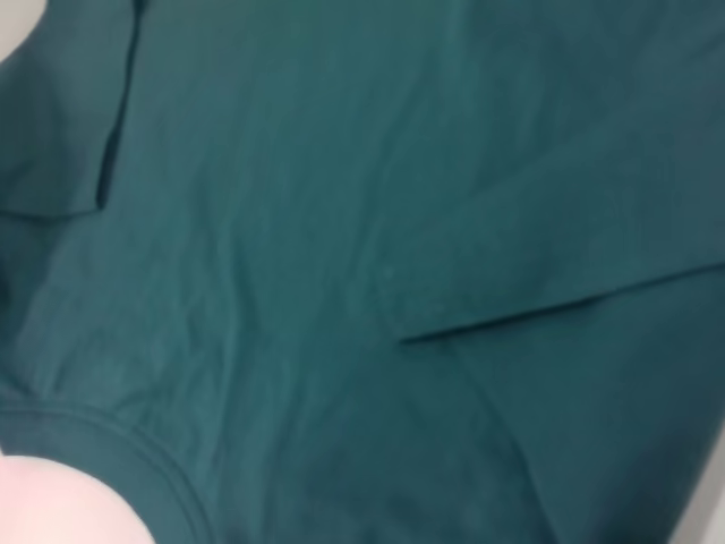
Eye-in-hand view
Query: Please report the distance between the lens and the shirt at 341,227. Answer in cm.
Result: The shirt at 341,227 sits about 28.4 centimeters away.
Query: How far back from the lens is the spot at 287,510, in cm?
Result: Depth: 25.3 centimeters.
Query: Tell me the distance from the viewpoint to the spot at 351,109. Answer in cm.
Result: Roughly 30.3 centimeters from the viewpoint.
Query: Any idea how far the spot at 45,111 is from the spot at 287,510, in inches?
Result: I'd say 12.6 inches.
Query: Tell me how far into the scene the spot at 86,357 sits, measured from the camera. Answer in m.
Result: 0.346 meters from the camera.
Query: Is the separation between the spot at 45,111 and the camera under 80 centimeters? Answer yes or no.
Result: yes
